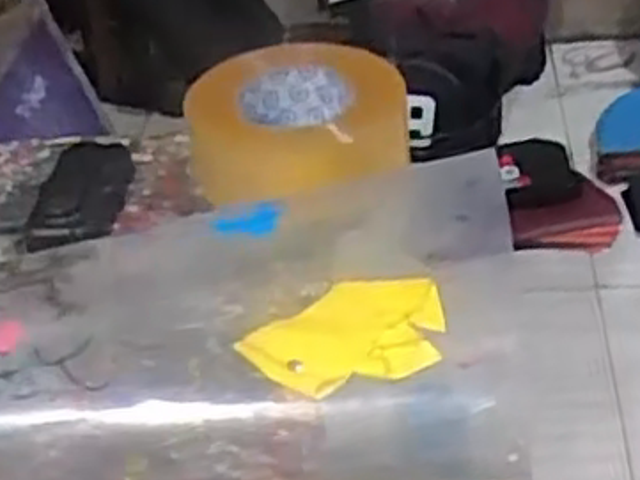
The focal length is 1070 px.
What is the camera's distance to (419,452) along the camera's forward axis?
1.203 meters

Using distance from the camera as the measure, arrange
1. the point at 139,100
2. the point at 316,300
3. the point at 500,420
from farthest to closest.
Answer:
the point at 139,100 > the point at 500,420 > the point at 316,300

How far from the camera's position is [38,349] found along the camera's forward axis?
1.626ft

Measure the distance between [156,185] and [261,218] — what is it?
209 mm

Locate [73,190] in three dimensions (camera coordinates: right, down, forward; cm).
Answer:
(-15.8, -3.2, 71.1)

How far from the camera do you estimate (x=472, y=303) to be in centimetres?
138.5

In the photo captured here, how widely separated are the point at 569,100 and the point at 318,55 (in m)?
1.158

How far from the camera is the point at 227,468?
0.540 meters

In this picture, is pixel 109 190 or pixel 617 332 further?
pixel 617 332

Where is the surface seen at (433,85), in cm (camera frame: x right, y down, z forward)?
(17.6, -23.8, 165.3)

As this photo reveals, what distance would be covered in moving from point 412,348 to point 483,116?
1230mm

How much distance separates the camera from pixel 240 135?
642mm

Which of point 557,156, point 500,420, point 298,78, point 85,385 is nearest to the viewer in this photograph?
point 85,385

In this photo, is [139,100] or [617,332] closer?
[617,332]

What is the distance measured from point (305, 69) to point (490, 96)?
1.098 meters

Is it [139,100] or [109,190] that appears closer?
[109,190]

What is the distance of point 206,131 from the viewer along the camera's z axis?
637 mm

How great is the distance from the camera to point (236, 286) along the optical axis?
0.633 metres

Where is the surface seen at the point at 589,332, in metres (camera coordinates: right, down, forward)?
(0.354, 0.121, 1.387)

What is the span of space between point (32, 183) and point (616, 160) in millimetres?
1106

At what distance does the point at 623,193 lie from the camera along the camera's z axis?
1587 mm

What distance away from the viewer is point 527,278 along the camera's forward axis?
4.756ft

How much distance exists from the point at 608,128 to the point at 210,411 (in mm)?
1319
